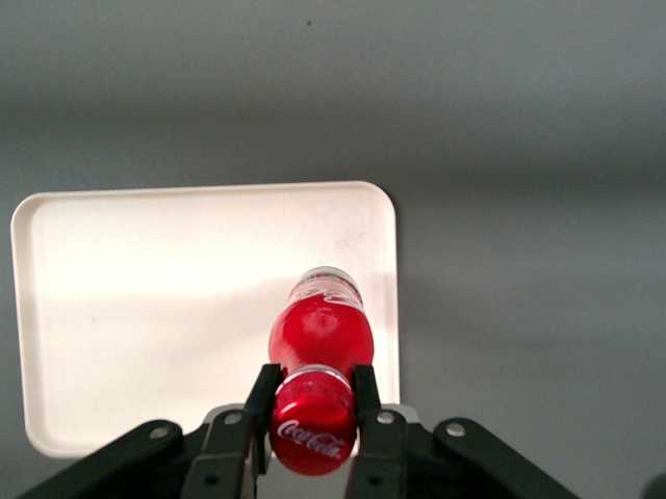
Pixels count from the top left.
distance camera the tray near (156, 301)
Measure in cm. No need to be exact.
Approximately 40 centimeters
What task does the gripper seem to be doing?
Picking up or placing a Coke bottle
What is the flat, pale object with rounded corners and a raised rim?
A tray
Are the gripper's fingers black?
Yes, the gripper's fingers are black.
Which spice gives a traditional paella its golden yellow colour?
Saffron
How far is the surface at (162, 25) from where the picture was taken? Measure in cm. No need to be exact.
Approximately 39 centimeters
depth from camera for the bottle near (319, 332)
Measure in cm. No need to be exact.
Approximately 16 centimeters
